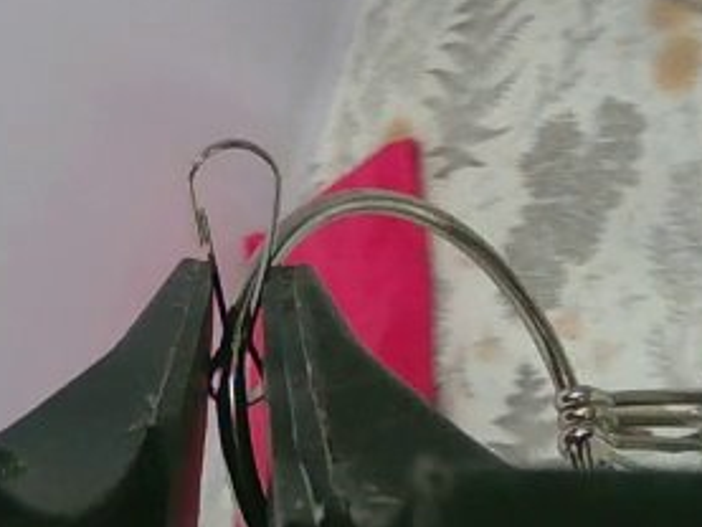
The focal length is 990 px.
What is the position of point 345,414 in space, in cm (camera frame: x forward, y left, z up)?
(8.8, 0.1, -1.3)

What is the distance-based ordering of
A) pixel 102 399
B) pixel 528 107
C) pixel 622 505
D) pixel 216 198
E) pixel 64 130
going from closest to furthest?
pixel 622 505 → pixel 102 399 → pixel 528 107 → pixel 64 130 → pixel 216 198

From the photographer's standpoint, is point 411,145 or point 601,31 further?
point 411,145

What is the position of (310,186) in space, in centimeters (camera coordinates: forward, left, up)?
(78.8, 3.3, 6.3)

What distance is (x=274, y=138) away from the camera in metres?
0.810

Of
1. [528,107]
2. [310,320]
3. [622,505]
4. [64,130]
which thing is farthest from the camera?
[64,130]

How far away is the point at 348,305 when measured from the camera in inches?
25.66

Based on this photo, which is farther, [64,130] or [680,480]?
[64,130]

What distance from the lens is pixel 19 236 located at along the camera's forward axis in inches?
28.21

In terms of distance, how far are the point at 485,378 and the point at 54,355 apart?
0.351m

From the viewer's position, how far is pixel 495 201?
58.8 centimetres

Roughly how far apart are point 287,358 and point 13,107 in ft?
2.151

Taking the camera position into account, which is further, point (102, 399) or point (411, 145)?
point (411, 145)

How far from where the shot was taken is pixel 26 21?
69.6 cm

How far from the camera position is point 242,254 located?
81.0 centimetres

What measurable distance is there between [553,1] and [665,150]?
0.475 ft

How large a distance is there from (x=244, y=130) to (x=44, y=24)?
18.2 cm

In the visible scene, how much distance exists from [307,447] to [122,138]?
0.696 meters

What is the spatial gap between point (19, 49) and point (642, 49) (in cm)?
43.6

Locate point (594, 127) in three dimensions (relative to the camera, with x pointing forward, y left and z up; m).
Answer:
(0.536, -0.129, 0.073)

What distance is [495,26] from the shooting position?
0.631 m

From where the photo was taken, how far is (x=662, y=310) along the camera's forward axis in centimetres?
46.9

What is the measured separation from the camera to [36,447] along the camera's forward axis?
7.7cm
